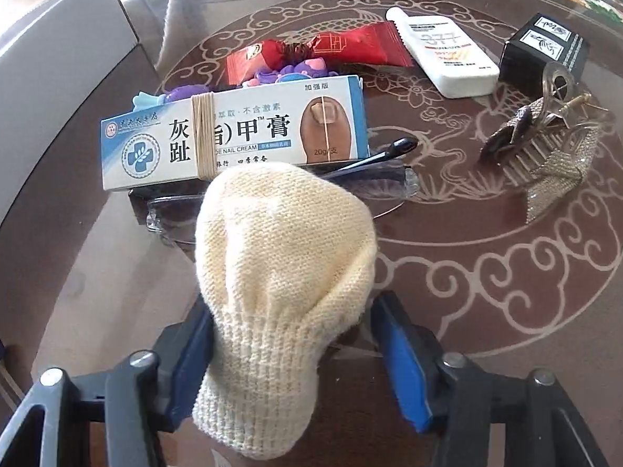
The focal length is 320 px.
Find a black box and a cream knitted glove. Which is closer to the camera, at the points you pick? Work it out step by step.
Black box: at (545, 47), depth: about 15.1 cm
Cream knitted glove: at (285, 272), depth: about 9.1 cm
Compare the depths: 9.1 < 15.1
Closer: cream knitted glove
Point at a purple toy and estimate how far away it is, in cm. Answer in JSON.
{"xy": [285, 73], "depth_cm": 18.1}
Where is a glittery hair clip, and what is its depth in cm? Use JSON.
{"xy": [548, 152], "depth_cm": 12.4}
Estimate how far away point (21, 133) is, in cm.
19.6
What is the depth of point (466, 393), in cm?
5.9
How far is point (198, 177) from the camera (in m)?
0.150
